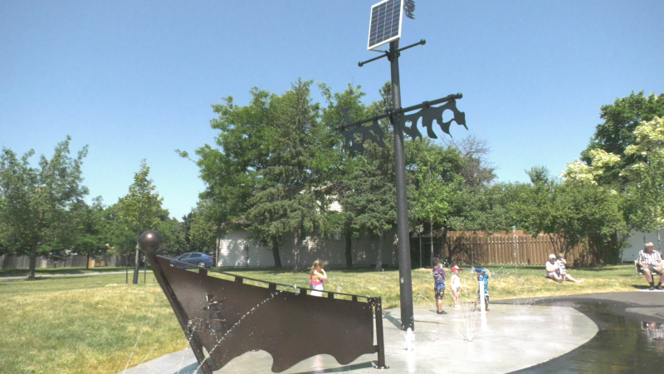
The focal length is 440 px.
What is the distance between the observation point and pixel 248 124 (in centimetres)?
3122

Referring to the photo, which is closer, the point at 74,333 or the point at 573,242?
the point at 74,333

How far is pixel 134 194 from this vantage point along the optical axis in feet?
60.5

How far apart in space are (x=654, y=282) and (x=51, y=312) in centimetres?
1916

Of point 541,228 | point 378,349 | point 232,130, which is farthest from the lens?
point 232,130

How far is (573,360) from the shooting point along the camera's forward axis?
625 cm

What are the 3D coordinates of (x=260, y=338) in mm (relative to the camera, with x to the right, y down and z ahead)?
(-852, 1797, 5242)

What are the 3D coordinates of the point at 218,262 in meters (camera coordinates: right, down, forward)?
(-9.54, 6.32, 37.19)

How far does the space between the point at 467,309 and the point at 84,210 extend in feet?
97.7

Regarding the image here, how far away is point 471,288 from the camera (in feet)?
54.2

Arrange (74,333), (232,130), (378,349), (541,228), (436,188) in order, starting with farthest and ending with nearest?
(232,130) → (436,188) → (541,228) → (74,333) → (378,349)

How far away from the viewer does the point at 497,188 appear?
40.1 meters

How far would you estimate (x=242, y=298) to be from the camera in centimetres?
518

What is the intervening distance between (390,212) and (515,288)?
10844mm

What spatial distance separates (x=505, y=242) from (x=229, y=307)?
25.0 m

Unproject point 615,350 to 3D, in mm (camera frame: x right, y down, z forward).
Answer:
(4348, 2502, 6777)

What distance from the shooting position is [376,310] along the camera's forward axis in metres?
6.09

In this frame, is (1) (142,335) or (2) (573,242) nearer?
(1) (142,335)

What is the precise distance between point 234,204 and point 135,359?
22897mm

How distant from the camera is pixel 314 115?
2900 cm

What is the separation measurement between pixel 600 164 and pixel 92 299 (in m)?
43.7

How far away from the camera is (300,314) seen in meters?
5.49

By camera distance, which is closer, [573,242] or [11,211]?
[573,242]
